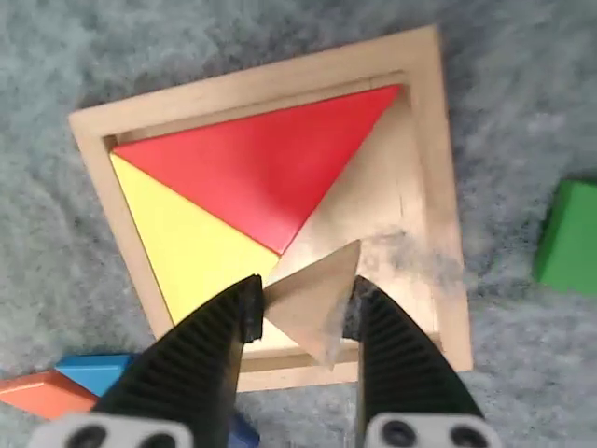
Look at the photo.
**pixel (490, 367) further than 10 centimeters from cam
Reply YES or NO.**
YES.

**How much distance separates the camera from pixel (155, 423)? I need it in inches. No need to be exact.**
3 inches.

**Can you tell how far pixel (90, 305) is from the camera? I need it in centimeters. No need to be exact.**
18 centimeters.

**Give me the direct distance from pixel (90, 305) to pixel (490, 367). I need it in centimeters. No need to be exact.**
17 centimeters.

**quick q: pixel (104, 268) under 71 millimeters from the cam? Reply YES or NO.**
NO.

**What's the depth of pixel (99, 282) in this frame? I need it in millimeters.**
177 millimeters.

